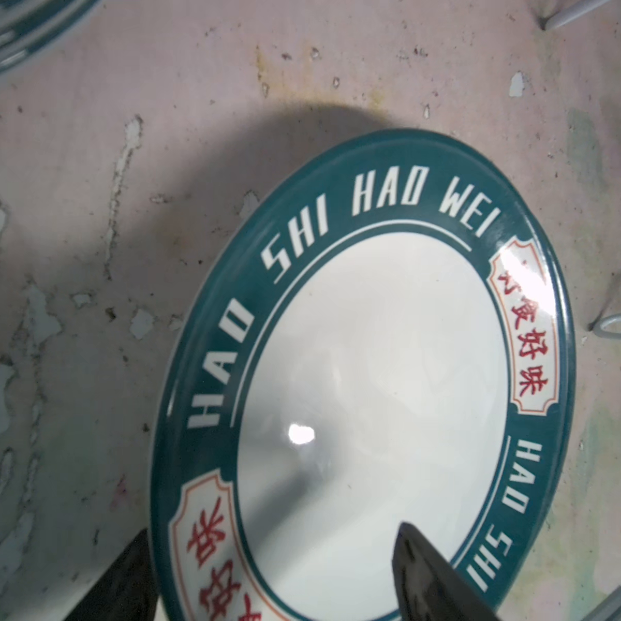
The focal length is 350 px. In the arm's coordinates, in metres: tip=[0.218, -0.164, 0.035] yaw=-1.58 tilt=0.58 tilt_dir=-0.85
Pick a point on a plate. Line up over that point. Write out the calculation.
Plate: at (369, 382)
Where the gripper would land: (252, 515)
Error right in the picture ≈ 0.049 m
Error up in the picture ≈ 0.032 m
Picture right, in the arm's axes = (cos(yaw), sin(yaw)) = (cos(-1.58), sin(-1.58)) = (-0.009, -1.000)
Picture up, in the arm's axes = (-sin(yaw), cos(yaw)) = (1.000, -0.009)
Move = error right × picture right + error up × picture up = 0.049 × (-0.009, -1.000) + 0.032 × (1.000, -0.009) = (0.032, -0.049) m
Goal = tip + move = (0.218, -0.164) + (0.032, -0.049) = (0.250, -0.213) m
Length of the move = √(0.032² + (-0.049)²) = 0.059 m
Lined up before moving (within 0.02 m)? 0.059 ≥ 0.02, so no
